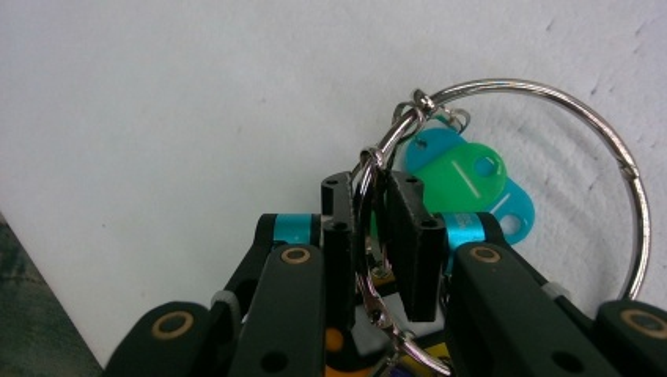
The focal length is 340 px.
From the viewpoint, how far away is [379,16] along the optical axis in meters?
0.13

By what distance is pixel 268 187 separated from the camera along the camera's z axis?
0.422 ft

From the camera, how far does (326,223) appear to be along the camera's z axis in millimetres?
80

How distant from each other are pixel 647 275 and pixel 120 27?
0.22 meters

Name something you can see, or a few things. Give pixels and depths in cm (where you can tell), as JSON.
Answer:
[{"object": "large key ring", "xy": [628, 181]}, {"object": "green tag", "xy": [460, 178], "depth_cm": 11.2}]

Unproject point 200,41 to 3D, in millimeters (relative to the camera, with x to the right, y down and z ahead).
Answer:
(-56, -61, 143)

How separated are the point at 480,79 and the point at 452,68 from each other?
0.036 feet

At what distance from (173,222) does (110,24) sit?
0.10 m

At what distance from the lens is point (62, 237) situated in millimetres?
138

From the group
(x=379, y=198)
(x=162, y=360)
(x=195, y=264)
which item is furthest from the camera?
(x=195, y=264)

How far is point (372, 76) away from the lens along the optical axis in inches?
5.10

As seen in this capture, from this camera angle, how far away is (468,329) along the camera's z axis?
0.07 meters

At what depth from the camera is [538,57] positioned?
0.12m

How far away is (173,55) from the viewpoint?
14.4 cm

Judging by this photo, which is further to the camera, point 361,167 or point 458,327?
point 361,167

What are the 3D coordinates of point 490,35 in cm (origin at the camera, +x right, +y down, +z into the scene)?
(5.8, -5.6, 12.5)

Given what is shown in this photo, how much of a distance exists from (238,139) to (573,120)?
0.12m
